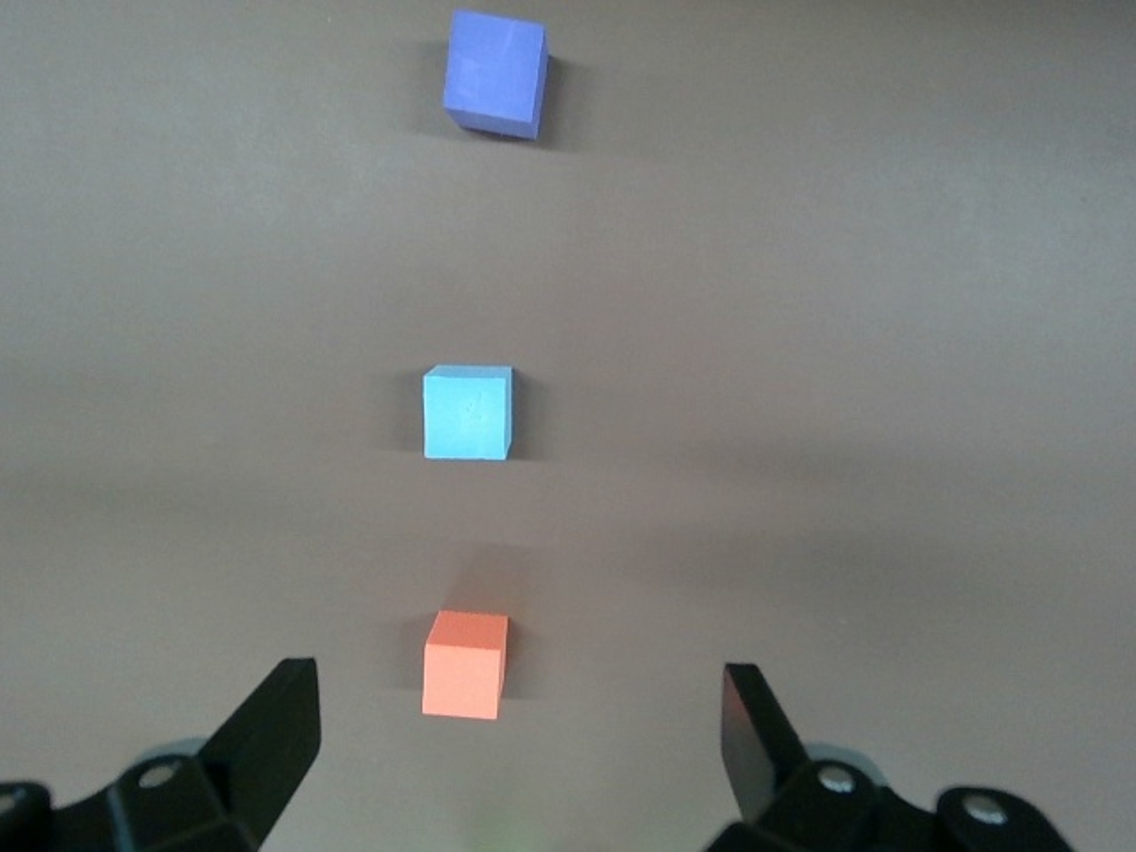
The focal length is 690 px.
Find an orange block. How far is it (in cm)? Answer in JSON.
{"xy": [464, 682], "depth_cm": 55.0}
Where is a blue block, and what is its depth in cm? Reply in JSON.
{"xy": [499, 54], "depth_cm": 44.4}
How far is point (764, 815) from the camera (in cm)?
10.2
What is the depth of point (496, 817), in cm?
64.6
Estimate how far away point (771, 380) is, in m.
0.551
